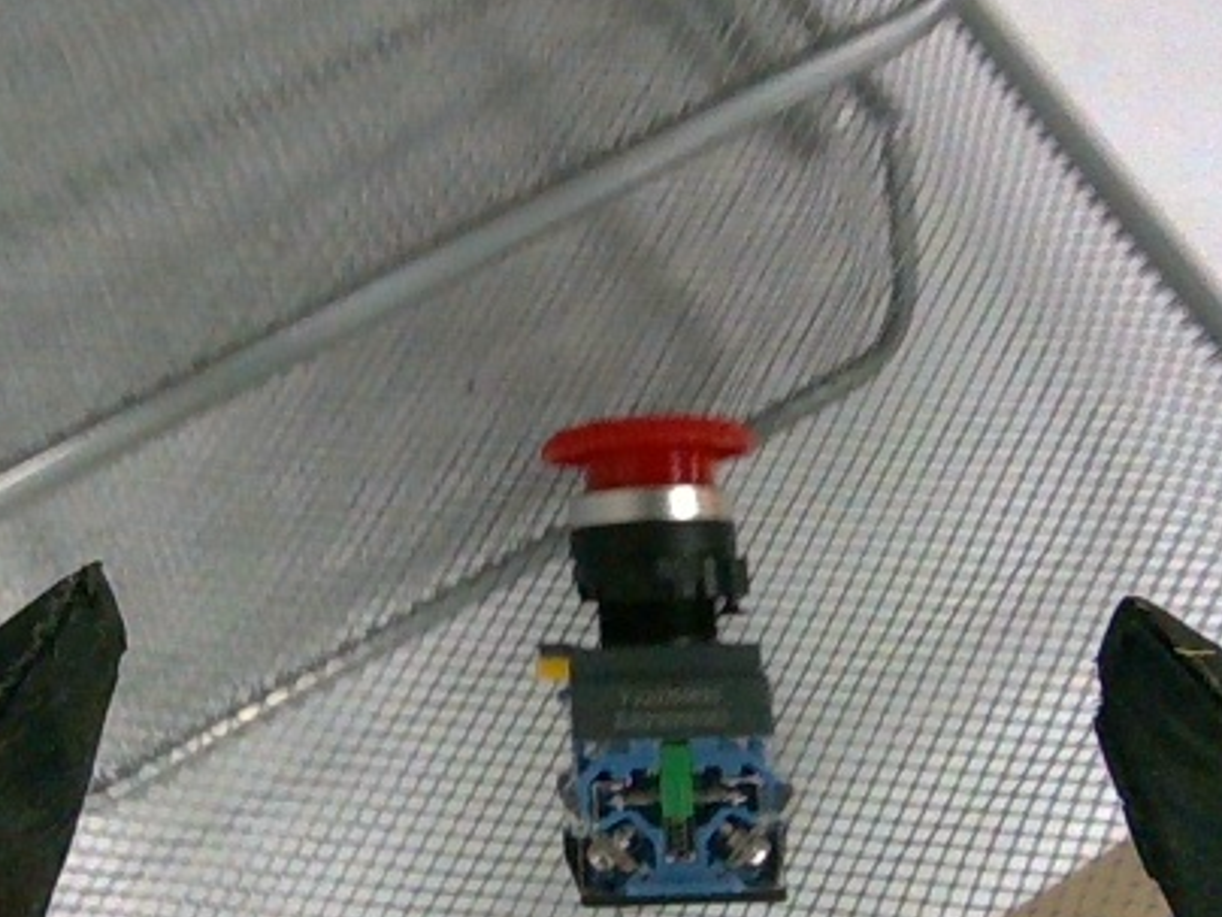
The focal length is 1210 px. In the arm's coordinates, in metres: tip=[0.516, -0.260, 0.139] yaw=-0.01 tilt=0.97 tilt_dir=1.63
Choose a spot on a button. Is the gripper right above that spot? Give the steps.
Button: pixel (663, 715)
Going straight down, the gripper lands at: (586, 739)
Offset right in the picture ~ 0.013 m
Offset up in the picture ~ 0.004 m
Picture right, in the arm's axes = (cos(yaw), sin(yaw)) = (cos(-0.01), sin(-0.01)) = (1.000, -0.010)
Picture up, in the arm's axes = (-sin(yaw), cos(yaw)) = (0.010, 1.000)
Move = offset right * picture right + offset up * picture up = 0.013 * (1.000, -0.010) + 0.004 * (0.010, 1.000) = (0.013, 0.004) m
Target = tip + move = (0.516, -0.260) + (0.013, 0.004) = (0.529, -0.256) m
Distance to move = sqrt(0.013**2 + 0.004**2) = 0.014 m
Lined up (within 0.02 m)? 0.014 < 0.02, so yes
